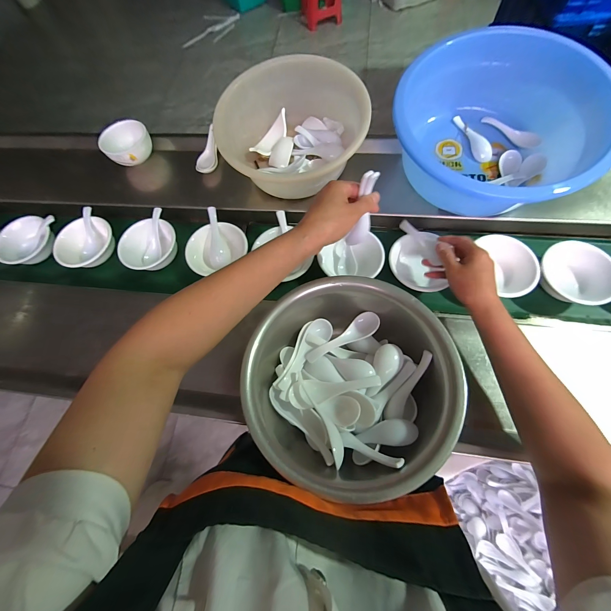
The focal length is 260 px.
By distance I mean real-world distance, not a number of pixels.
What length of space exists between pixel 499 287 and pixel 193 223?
1.982ft

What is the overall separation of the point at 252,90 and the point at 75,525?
639mm

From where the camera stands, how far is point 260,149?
20.98 inches

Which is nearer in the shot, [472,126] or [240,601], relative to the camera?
[240,601]

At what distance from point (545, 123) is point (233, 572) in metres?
0.743

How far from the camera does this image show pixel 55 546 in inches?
5.30

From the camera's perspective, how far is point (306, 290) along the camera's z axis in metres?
0.357

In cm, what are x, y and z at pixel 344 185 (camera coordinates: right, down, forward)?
(4.6, -14.3, 31.1)

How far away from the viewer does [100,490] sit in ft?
0.537

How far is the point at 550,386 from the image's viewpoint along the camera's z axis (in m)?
0.289

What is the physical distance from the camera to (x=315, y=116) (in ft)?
1.778

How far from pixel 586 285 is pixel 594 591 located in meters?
0.446

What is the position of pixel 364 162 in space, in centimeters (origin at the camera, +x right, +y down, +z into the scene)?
(13.9, -33.5, 61.0)

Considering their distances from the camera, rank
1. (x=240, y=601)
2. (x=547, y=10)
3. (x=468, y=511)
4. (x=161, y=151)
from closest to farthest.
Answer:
(x=240, y=601) < (x=161, y=151) < (x=468, y=511) < (x=547, y=10)

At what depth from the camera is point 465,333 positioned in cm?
41.0

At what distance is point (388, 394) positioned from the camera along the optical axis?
344 mm

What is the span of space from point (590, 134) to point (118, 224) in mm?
859

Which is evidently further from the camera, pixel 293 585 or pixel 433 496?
pixel 433 496

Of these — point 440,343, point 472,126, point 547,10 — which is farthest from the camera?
point 547,10

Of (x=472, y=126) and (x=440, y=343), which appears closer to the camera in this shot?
(x=440, y=343)

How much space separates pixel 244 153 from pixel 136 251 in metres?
0.299

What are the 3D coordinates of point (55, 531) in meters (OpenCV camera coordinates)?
(-0.132, 0.119, 0.138)

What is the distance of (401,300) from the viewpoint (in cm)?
34.0
